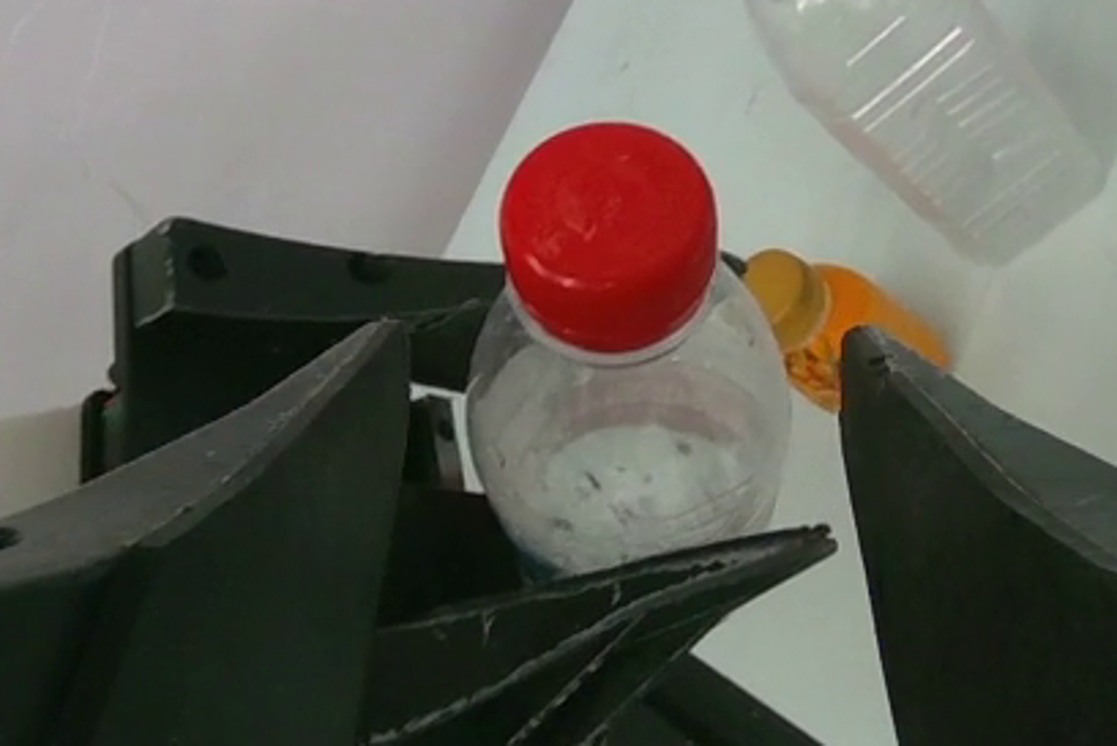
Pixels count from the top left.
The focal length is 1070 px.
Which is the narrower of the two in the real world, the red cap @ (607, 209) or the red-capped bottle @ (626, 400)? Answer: The red cap
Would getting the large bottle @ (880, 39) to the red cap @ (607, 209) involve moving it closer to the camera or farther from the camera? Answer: Closer
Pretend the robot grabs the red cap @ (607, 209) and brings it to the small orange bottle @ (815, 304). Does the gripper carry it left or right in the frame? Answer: Right
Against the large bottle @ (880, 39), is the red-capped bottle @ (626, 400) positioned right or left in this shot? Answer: Left
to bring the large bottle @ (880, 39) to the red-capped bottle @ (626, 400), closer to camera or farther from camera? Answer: Closer
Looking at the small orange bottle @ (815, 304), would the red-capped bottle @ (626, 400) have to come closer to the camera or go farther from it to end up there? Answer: Farther
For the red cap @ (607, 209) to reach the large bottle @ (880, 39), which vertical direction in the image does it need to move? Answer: Up
